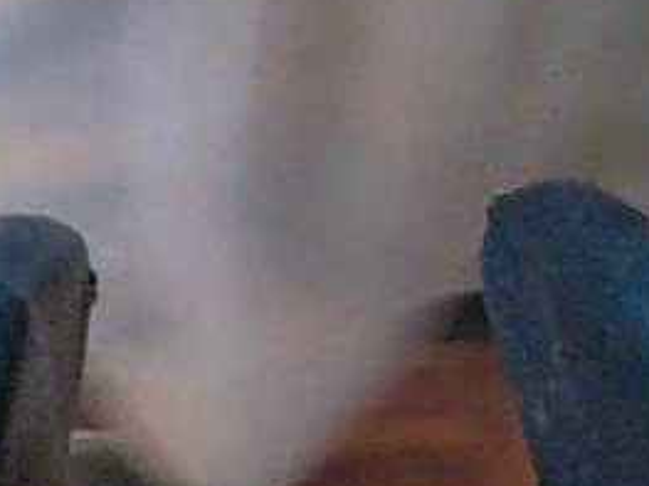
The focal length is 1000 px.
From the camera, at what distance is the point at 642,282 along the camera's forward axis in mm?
74

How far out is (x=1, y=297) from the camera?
73mm

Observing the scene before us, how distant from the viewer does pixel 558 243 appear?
0.084 metres

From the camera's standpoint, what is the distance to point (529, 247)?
0.088m

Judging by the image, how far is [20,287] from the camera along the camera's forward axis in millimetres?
75

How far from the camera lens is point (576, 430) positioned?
0.252 feet

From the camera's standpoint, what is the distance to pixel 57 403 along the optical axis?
78mm

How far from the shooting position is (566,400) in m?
0.079
